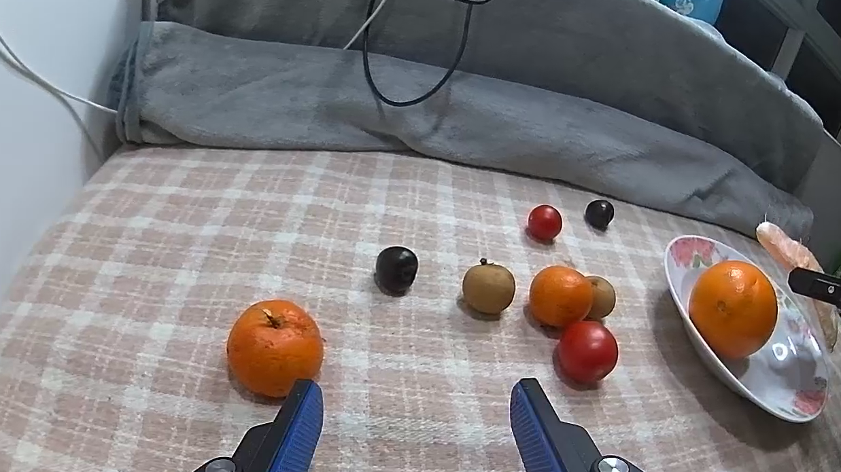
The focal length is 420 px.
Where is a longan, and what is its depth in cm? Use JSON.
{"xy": [489, 288], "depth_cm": 21.4}
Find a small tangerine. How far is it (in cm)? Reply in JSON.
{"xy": [560, 296], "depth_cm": 21.4}
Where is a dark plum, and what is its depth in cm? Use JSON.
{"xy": [397, 270], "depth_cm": 21.9}
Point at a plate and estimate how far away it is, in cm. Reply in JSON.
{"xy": [759, 386], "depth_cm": 21.5}
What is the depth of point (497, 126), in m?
0.327
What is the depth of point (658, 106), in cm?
36.0
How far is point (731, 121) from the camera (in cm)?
36.1
